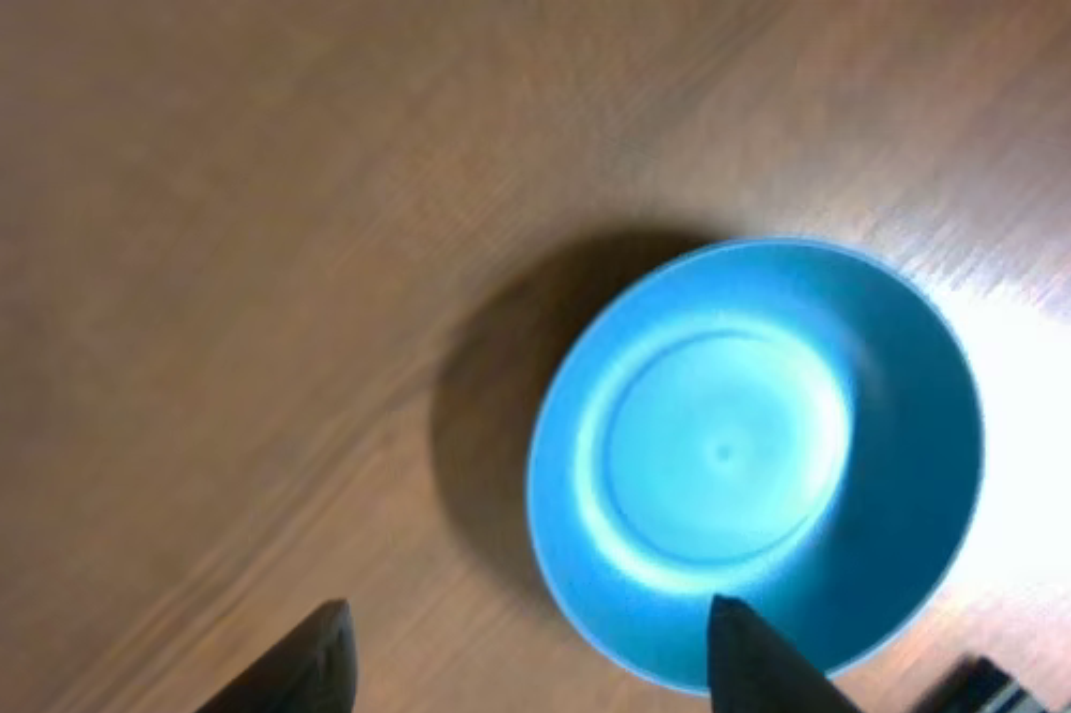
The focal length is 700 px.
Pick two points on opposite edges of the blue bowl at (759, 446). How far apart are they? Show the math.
True size ≈ 19.1 cm
Edge pixels: (527, 496), (980, 428)
Apparent size = √((980 - 527)² + (496 - 428)²) = 458 px
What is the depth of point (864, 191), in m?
0.322
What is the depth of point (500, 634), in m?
0.347
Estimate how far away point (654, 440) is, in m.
0.330
